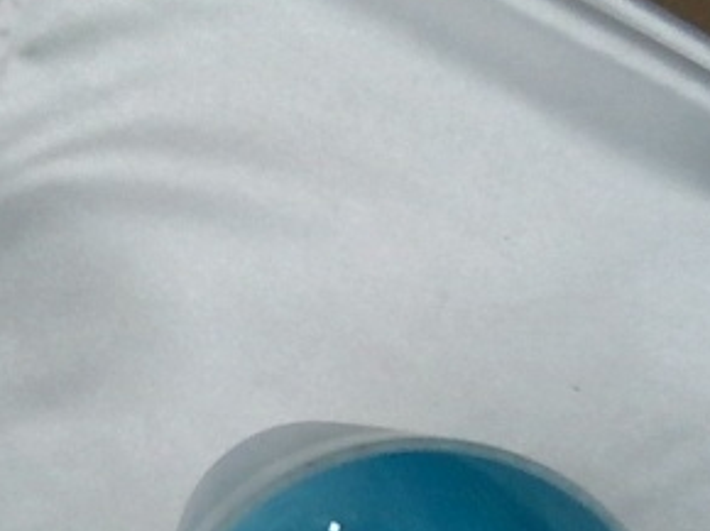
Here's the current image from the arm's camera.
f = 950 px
The scene depth at the cloth seen at (287,177) is 331 mm.
Measured from the camera, the point at (424,258) is 340 mm away.
In camera coordinates, the point at (437,35) has a depth of 331 mm.
The point at (559,351) sits 350 mm from the camera.
